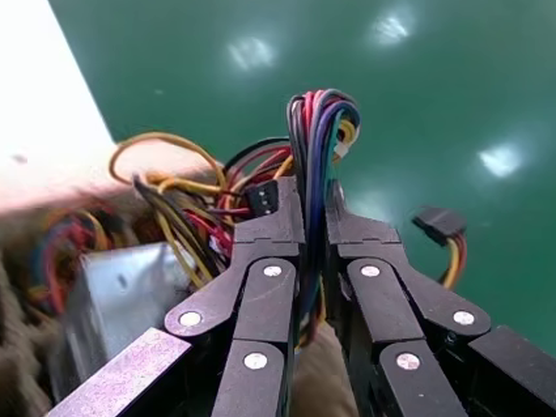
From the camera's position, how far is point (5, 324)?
0.367m

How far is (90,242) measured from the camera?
39.3 cm

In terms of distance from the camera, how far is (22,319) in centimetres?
37.0

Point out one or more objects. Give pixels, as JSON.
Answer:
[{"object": "power supply", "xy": [111, 311]}]

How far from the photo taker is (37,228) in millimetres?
391

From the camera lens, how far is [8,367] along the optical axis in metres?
0.355

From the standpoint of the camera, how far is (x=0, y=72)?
73.6 cm

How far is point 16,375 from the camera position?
0.358 metres
